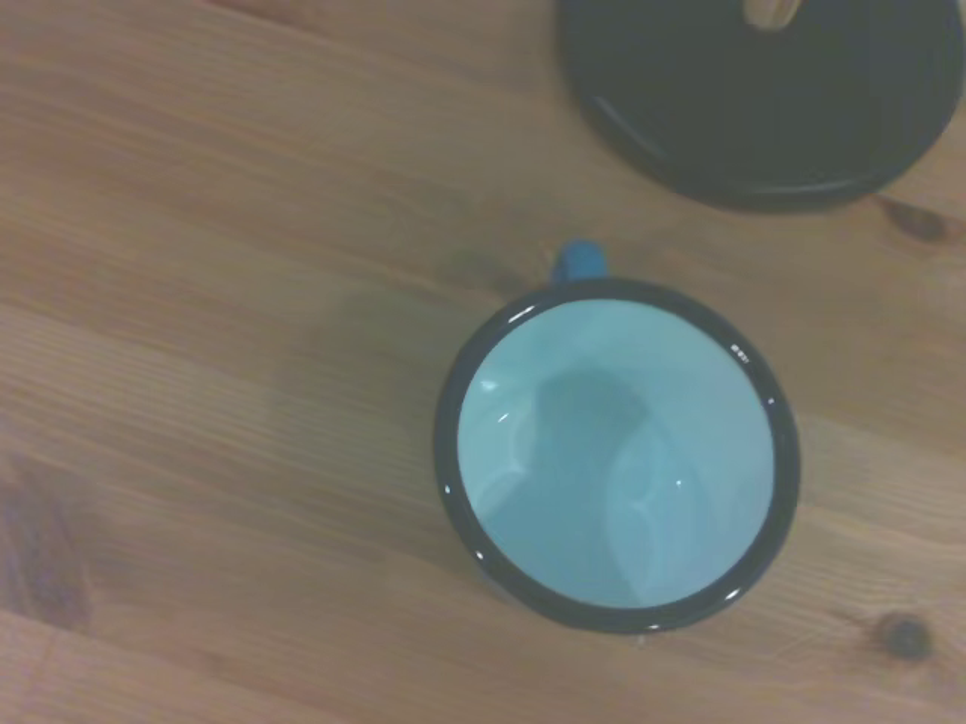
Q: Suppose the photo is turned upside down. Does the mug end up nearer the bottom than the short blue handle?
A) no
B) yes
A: A
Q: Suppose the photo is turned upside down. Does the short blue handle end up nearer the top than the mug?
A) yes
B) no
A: B
